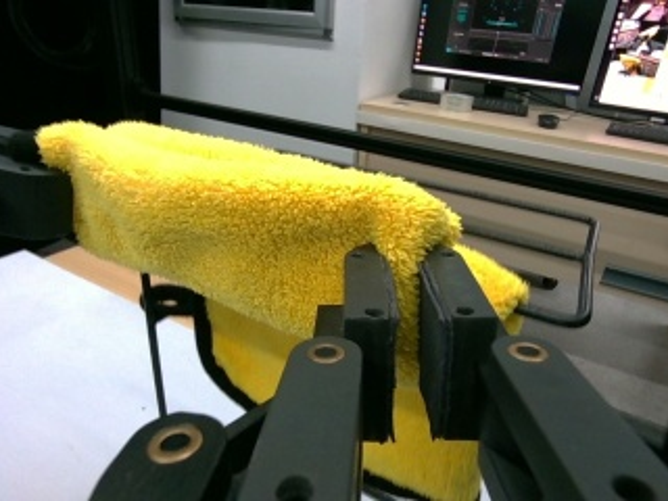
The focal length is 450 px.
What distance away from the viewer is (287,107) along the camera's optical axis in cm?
155.0

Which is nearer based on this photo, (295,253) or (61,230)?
(295,253)

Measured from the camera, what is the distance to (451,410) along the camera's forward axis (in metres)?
0.077

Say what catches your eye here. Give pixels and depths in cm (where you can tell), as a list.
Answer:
- rack [155,337]
- towel [253,232]: 11.7 cm

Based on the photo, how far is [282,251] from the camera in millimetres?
116

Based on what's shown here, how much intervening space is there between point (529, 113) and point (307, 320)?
5.117 ft

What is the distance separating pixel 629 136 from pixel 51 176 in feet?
4.731

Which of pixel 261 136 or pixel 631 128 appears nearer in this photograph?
pixel 631 128

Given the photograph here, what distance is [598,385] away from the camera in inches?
54.24

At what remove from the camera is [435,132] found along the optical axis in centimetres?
130.9

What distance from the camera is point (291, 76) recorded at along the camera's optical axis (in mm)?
1499

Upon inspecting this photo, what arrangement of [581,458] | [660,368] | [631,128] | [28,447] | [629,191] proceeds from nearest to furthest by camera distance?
1. [581,458]
2. [28,447]
3. [629,191]
4. [631,128]
5. [660,368]

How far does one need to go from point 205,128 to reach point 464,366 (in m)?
1.715

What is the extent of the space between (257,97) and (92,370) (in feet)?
4.258

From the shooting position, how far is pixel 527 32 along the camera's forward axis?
1479 mm

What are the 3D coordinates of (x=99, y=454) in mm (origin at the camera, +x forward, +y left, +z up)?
(386, 196, -170)

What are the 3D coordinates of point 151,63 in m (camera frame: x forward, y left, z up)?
(1.412, 0.558, 0.573)

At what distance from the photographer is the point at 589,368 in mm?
1451
